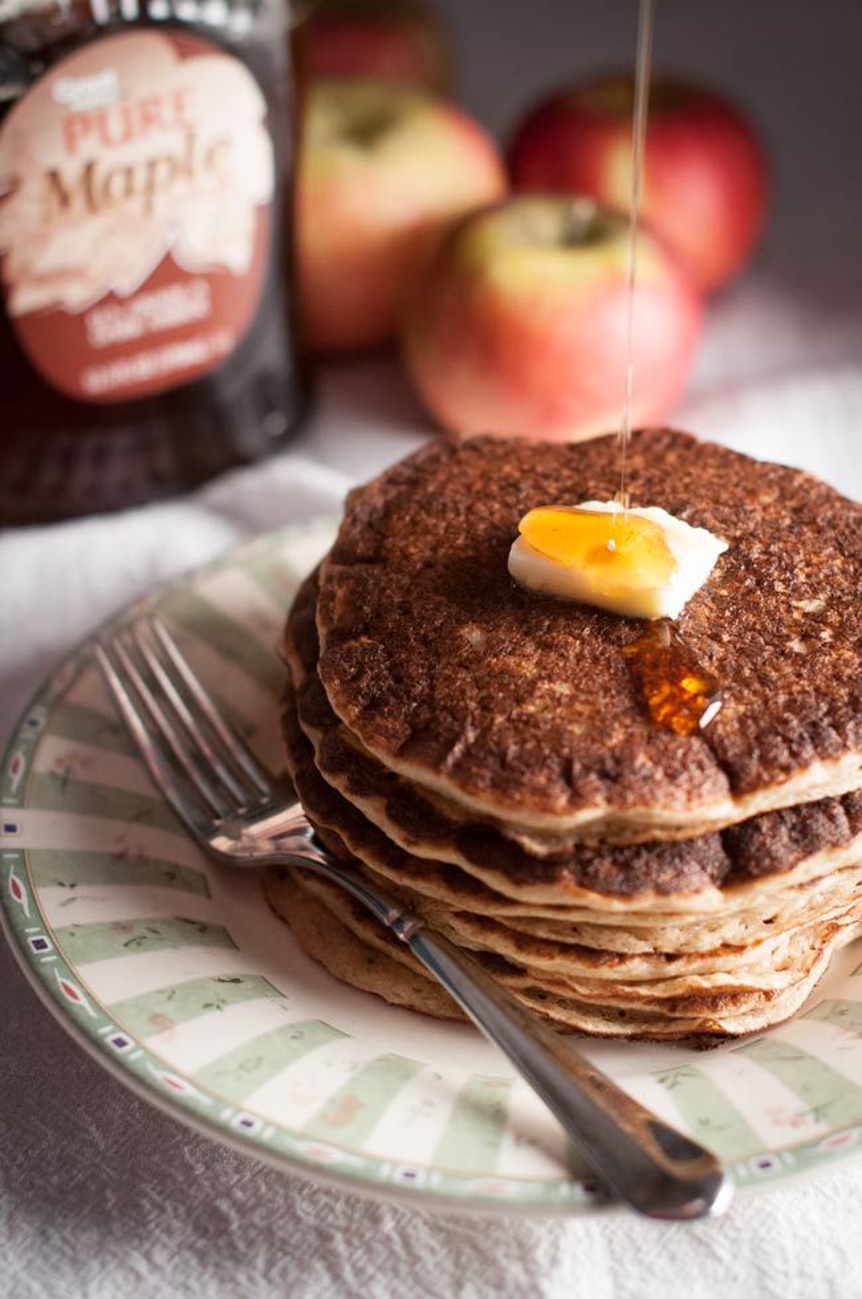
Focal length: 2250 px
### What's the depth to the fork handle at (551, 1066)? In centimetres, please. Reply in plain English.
The distance between the lens and the fork handle at (551, 1066) is 36.7 centimetres.

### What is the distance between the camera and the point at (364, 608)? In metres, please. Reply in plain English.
From the viewpoint of this photo, the point at (364, 608) is 0.414 metres away.

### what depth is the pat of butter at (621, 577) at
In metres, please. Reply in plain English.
From the lens, the pat of butter at (621, 577) is about 0.399 metres away.

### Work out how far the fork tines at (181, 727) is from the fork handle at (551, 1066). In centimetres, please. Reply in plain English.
As the crow flies, the fork tines at (181, 727) to the fork handle at (551, 1066) is 12.4 centimetres.

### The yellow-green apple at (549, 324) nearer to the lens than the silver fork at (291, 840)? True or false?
false

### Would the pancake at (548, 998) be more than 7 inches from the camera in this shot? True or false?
true

